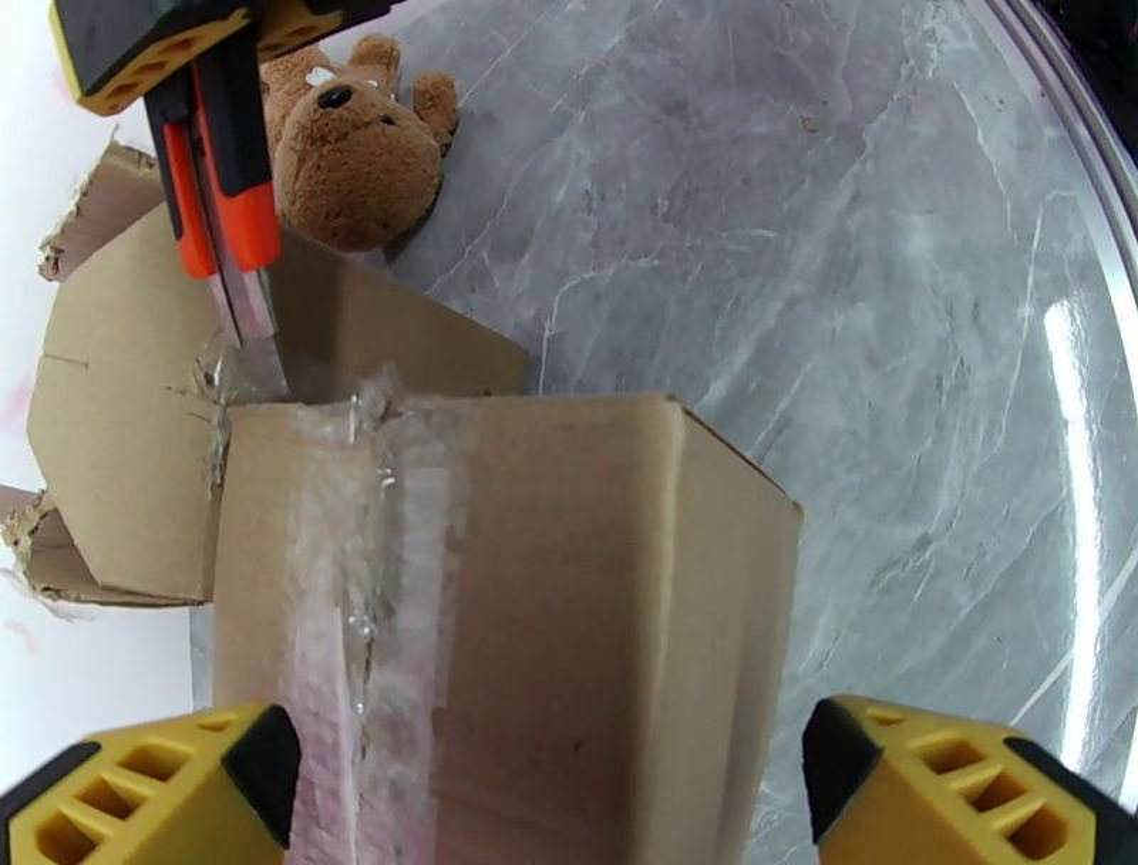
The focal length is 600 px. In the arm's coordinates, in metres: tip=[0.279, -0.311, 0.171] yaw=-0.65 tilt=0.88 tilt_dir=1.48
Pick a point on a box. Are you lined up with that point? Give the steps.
Box: pixel (128, 427)
Spot straight below the gripper: (773, 643)
Offset right in the image ≈ -0.135 m
Offset up in the image ≈ 0.065 m
Image right, in the arm's axes = (cos(yaw), sin(yaw)) = (cos(-0.65), sin(-0.65)) = (0.796, -0.605)
Image up, in the arm's axes = (-sin(yaw), cos(yaw)) = (0.605, 0.796)
Move = offset right * image right + offset up * image up = -0.135 * (0.796, -0.605) + 0.065 * (0.605, 0.796) = (-0.068, 0.133) m
New position = tip + move = (0.279, -0.311) + (-0.068, 0.133) = (0.211, -0.178) m
Length of the move = sqrt((-0.068)^2 + 0.133^2) = 0.149 m
Lined up (within 0.02 m)? 0.149 >= 0.02, so no
